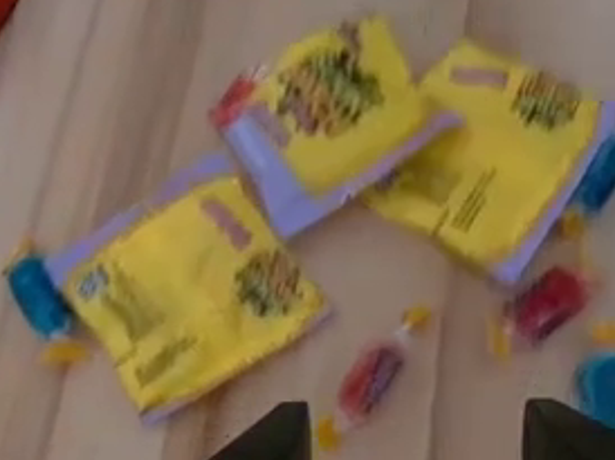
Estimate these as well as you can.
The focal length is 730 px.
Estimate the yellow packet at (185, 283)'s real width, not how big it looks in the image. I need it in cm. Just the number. 7.3
